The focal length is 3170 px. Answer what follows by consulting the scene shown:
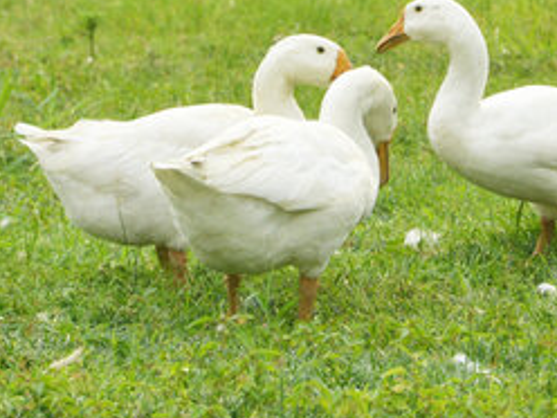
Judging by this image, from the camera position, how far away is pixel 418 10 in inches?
466

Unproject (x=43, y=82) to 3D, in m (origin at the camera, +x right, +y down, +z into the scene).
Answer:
(-1.19, -0.64, 16.09)

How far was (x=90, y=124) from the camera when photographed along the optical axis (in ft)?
35.4

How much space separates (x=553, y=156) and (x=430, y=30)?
36.1 inches

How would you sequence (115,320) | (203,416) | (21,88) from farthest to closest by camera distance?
(21,88) → (115,320) → (203,416)

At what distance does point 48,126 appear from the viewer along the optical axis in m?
14.7

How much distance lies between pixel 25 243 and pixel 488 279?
1766mm

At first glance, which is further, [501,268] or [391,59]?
[391,59]

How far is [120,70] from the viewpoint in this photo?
1696cm

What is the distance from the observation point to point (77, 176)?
10.5m

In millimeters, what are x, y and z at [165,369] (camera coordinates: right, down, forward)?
(-326, 461, 9096)

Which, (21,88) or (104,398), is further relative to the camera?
(21,88)

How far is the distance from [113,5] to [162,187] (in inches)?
391

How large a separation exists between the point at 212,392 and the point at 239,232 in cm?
92

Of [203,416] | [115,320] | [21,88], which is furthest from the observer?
[21,88]

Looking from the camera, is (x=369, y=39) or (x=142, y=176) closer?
(x=142, y=176)

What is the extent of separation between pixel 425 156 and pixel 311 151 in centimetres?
476

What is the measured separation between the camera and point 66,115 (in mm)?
15066

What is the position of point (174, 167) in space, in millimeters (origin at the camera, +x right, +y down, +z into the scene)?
(-300, -119, 9085)

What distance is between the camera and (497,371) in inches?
365

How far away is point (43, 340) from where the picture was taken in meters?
9.79

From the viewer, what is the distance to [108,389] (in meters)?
8.78

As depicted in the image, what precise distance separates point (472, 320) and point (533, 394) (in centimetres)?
142
